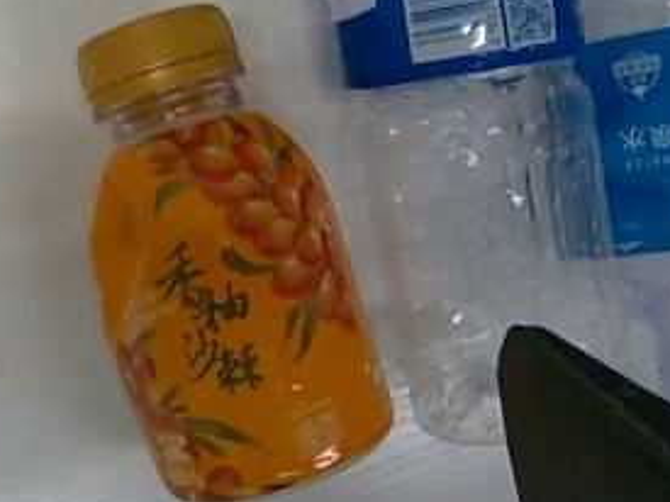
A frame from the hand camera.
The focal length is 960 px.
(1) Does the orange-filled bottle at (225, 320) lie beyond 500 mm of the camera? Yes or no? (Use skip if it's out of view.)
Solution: No
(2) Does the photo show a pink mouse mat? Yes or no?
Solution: No
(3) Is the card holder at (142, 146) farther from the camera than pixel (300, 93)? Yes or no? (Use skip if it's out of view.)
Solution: skip
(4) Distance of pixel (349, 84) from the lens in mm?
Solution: I'd estimate 252 mm.
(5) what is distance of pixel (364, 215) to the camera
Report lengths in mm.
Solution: Looks like 288 mm.
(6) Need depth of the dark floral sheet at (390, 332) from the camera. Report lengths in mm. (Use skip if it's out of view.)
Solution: skip
